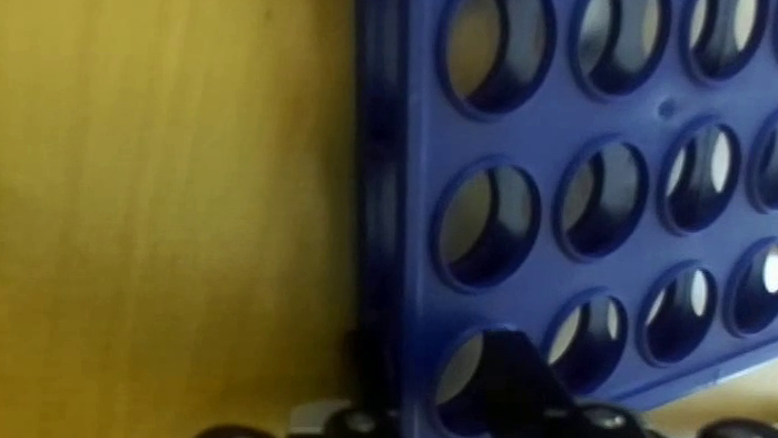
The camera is 12.2 cm above the work surface.
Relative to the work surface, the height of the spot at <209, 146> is 0.0 cm.
